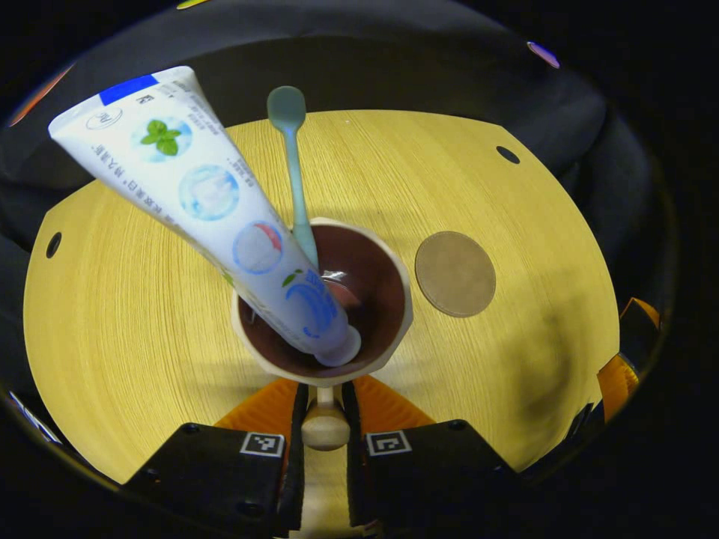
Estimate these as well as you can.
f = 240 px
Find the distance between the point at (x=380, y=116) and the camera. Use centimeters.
Approximately 27.4 centimeters.

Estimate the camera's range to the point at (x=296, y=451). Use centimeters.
Approximately 6.0 centimeters.

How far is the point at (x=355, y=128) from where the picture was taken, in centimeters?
Approximately 25.4 centimeters.

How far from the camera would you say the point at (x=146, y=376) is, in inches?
Approximately 4.7 inches.

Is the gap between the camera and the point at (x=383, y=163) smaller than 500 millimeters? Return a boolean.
True

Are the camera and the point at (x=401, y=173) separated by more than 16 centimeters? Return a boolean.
True

